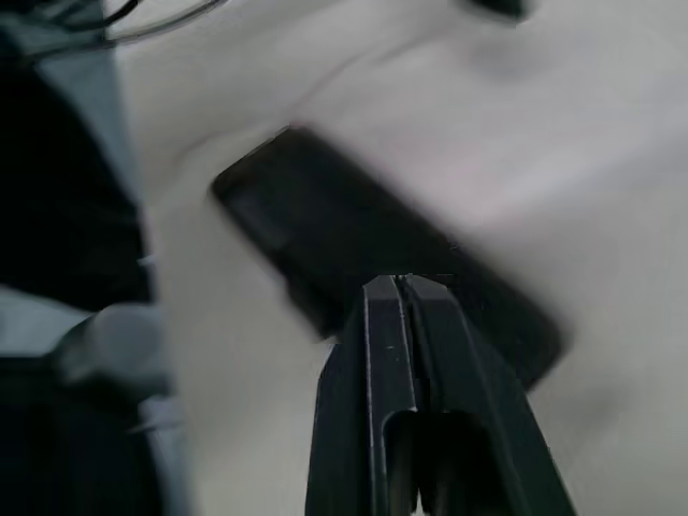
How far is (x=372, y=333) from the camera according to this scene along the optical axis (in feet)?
0.22

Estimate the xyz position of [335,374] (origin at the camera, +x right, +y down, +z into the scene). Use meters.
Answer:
(0.000, 0.018, 0.066)

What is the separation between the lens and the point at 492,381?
62mm

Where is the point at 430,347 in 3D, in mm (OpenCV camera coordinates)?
(14, 14, 66)

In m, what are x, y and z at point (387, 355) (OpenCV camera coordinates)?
(0.007, 0.015, 0.064)

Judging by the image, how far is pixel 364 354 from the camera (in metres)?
0.07

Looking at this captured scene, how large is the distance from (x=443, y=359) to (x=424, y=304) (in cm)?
1.2

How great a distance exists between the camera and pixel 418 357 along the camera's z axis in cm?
6.6

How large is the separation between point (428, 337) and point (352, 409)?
0.68 inches

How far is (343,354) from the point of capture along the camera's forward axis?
68mm

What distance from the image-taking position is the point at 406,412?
5.7 cm

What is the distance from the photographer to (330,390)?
0.07 metres

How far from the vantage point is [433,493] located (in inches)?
2.49

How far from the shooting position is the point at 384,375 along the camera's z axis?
6.1 cm
